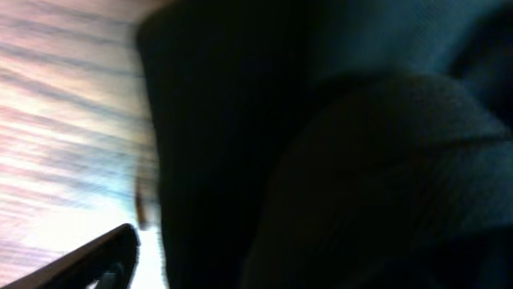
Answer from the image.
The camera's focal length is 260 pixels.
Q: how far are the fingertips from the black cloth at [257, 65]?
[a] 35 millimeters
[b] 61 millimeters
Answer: b
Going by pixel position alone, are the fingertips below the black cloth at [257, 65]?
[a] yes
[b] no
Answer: a
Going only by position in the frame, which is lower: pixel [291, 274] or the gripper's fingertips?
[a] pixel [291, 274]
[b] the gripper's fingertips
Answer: a
